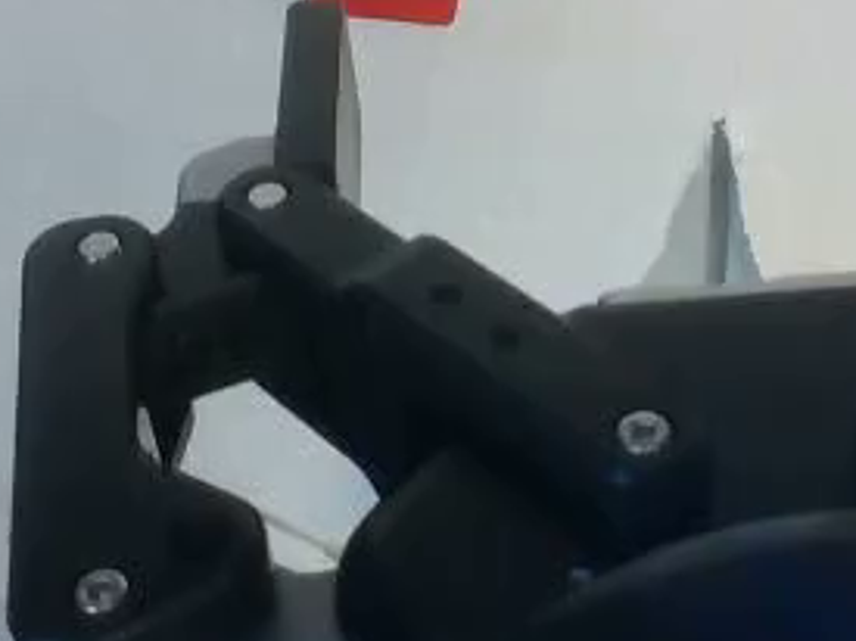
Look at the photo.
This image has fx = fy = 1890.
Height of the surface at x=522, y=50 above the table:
0 mm
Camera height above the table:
530 mm
